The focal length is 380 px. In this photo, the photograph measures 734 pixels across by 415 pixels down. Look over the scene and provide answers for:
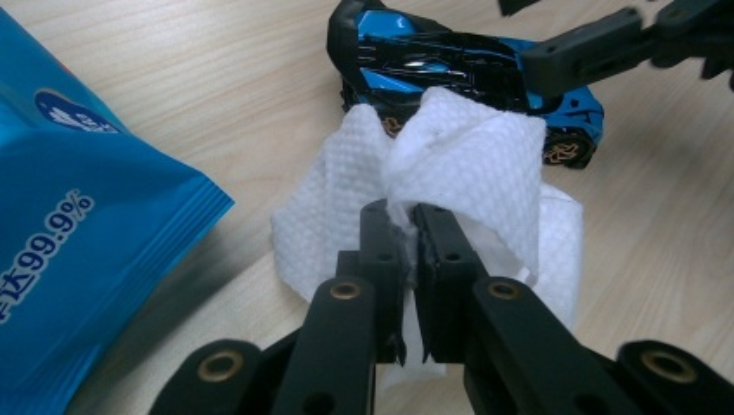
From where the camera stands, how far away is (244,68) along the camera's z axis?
0.186 meters

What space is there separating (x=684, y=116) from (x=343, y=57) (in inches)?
9.15

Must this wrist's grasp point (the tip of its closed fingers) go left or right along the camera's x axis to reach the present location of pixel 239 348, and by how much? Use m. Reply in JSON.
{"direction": "left", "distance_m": 0.029}

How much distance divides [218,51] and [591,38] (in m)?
0.165

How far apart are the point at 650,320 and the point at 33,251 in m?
0.222

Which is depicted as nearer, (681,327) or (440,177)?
(440,177)

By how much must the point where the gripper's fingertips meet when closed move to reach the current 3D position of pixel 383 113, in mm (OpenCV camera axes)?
(-3, -48, 47)

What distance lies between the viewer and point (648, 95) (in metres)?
0.245

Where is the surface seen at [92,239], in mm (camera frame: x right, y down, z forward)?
(-67, 8, 91)

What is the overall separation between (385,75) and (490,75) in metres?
0.050

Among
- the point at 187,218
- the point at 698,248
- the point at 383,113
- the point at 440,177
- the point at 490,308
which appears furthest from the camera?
the point at 698,248

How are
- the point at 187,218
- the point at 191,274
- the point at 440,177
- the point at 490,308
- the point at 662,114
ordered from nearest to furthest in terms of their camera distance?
the point at 490,308 < the point at 440,177 < the point at 187,218 < the point at 191,274 < the point at 662,114

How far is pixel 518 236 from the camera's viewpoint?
0.293 ft

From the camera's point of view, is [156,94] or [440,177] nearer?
[440,177]

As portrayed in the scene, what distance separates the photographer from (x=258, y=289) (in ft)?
0.457

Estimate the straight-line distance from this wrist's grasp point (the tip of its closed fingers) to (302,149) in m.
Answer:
0.078

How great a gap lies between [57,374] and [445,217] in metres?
0.103

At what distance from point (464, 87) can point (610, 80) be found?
0.461 feet

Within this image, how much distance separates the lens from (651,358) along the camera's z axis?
54 millimetres

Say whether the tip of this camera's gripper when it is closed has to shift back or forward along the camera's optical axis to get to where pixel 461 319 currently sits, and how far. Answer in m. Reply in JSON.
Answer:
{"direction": "back", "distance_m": 0.042}

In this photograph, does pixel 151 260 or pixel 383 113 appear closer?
pixel 151 260

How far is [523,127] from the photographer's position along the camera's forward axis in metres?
0.100

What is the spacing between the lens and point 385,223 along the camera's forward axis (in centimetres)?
8.6

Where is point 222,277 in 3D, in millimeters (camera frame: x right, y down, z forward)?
(-54, 26, 139)

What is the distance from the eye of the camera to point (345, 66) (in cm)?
15.7

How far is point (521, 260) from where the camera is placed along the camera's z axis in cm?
8.9

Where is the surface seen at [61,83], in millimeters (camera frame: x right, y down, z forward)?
(-102, -41, 124)
